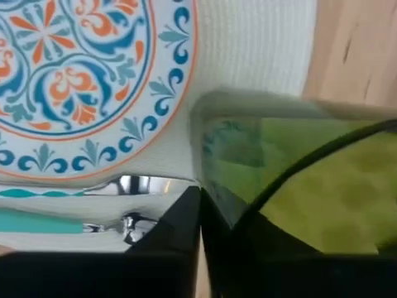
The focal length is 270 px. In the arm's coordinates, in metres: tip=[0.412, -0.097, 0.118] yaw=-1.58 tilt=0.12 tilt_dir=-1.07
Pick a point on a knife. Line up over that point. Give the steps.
Knife: at (35, 190)
Spot straight below the gripper: (175, 132)
Gap right in the picture ≈ -0.114 m
Gap up in the picture ≈ -0.043 m
Picture right, in the arm's axes = (cos(yaw), sin(yaw)) = (cos(-1.58), sin(-1.58)) = (-0.009, -1.000)
Picture up, in the arm's axes = (-sin(yaw), cos(yaw)) = (1.000, -0.009)
Move = gap right · picture right + gap up · picture up = -0.114 · (-0.009, -1.000) + (-0.043) · (1.000, -0.009) = (-0.042, 0.114) m
New position = tip + move = (0.412, -0.097) + (-0.042, 0.114) = (0.370, 0.017) m
Length of the move = √((-0.042)² + 0.114²) = 0.121 m
Lined up before the move (within 0.02 m)? 0.121 ≥ 0.02, so no
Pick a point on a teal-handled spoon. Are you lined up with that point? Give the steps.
Teal-handled spoon: at (9, 219)
Spot straight below the gripper: (175, 132)
Gap right in the picture ≈ -0.138 m
Gap up in the picture ≈ -0.069 m
Picture right, in the arm's axes = (cos(yaw), sin(yaw)) = (cos(-1.58), sin(-1.58)) = (-0.009, -1.000)
Picture up, in the arm's axes = (-sin(yaw), cos(yaw)) = (1.000, -0.009)
Move = gap right · picture right + gap up · picture up = -0.138 · (-0.009, -1.000) + (-0.069) · (1.000, -0.009) = (-0.068, 0.139) m
New position = tip + move = (0.412, -0.097) + (-0.068, 0.139) = (0.344, 0.042) m
Length of the move = √((-0.068)² + 0.139²) = 0.155 m
Lined up (within 0.02 m)? 0.155 ≥ 0.02, so no
